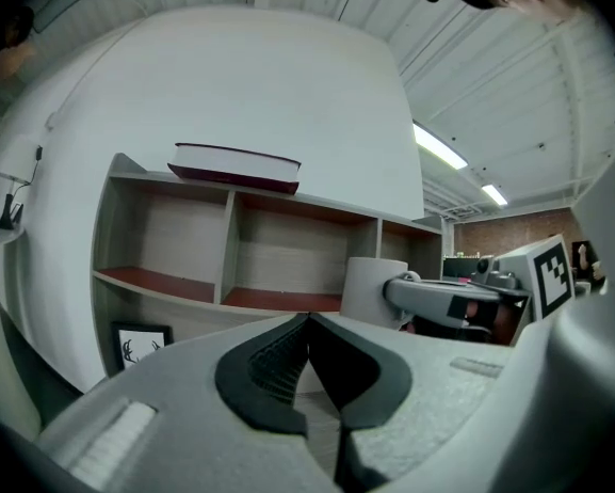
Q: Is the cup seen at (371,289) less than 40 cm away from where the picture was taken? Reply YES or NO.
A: YES.
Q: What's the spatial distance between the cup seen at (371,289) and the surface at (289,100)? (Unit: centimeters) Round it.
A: Approximately 61 cm.
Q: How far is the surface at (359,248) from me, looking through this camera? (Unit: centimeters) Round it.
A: Approximately 40 cm.
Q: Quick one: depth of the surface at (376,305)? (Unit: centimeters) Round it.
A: Approximately 16 cm.
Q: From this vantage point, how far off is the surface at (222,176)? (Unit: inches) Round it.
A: Approximately 9 in.
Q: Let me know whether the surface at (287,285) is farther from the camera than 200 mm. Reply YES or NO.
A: YES.
